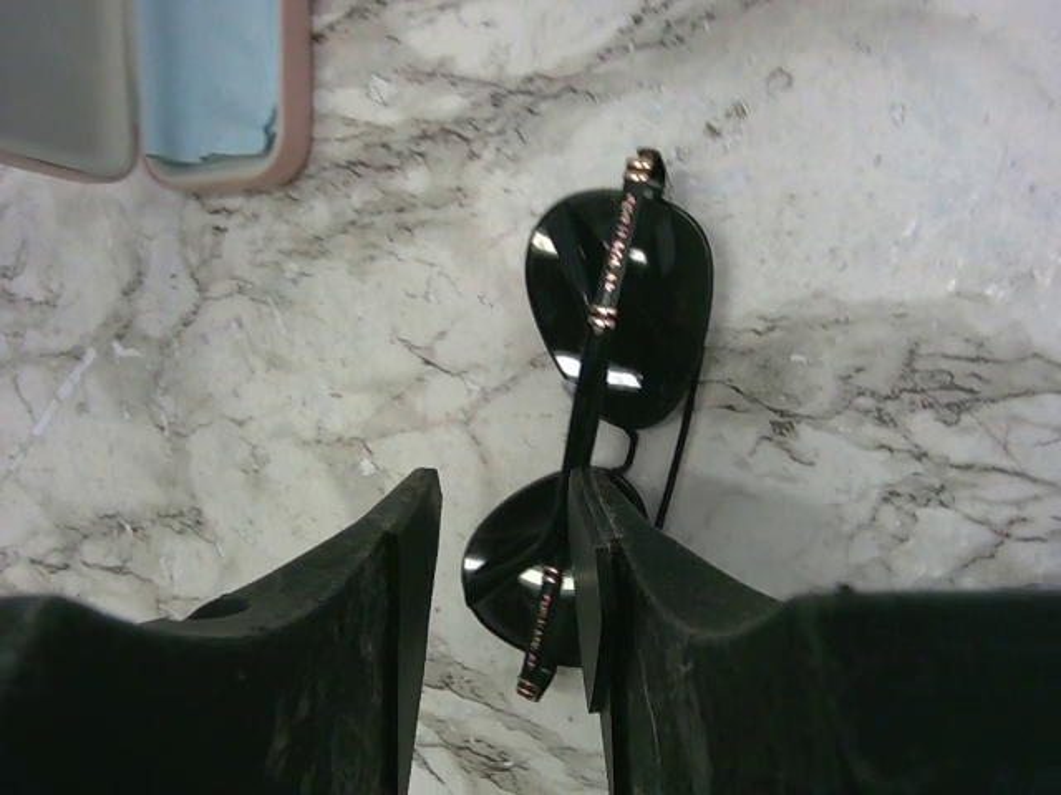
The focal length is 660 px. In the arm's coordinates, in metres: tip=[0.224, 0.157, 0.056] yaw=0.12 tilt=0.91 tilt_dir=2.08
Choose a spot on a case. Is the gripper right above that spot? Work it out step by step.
Case: at (68, 50)
Where the gripper would land: (555, 461)
Gap right in the image ≈ -0.158 m
Gap up in the image ≈ 0.129 m
Image right, in the arm's axes = (cos(yaw), sin(yaw)) = (cos(0.12), sin(0.12)) = (0.993, 0.120)
Image up, in the arm's axes = (-sin(yaw), cos(yaw)) = (-0.120, 0.993)
Move = gap right × image right + gap up × image up = -0.158 × (0.993, 0.120) + 0.129 × (-0.120, 0.993) = (-0.172, 0.109) m
Target = tip + move = (0.224, 0.157) + (-0.172, 0.109) = (0.052, 0.266) m
Length of the move = √((-0.172)² + 0.109²) = 0.204 m
Lined up (within 0.02 m)? 0.204 ≥ 0.02, so no
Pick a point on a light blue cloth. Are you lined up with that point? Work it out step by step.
Light blue cloth: at (208, 53)
Where the gripper would land: (555, 461)
Gap right in the image ≈ -0.139 m
Gap up in the image ≈ 0.140 m
Image right, in the arm's axes = (cos(yaw), sin(yaw)) = (cos(0.12), sin(0.12)) = (0.993, 0.120)
Image up, in the arm's axes = (-sin(yaw), cos(yaw)) = (-0.120, 0.993)
Move = gap right × image right + gap up × image up = -0.139 × (0.993, 0.120) + 0.140 × (-0.120, 0.993) = (-0.155, 0.122) m
Target = tip + move = (0.224, 0.157) + (-0.155, 0.122) = (0.069, 0.279) m
Length of the move = √((-0.155)² + 0.122²) = 0.197 m
Lined up (within 0.02 m)? 0.197 ≥ 0.02, so no
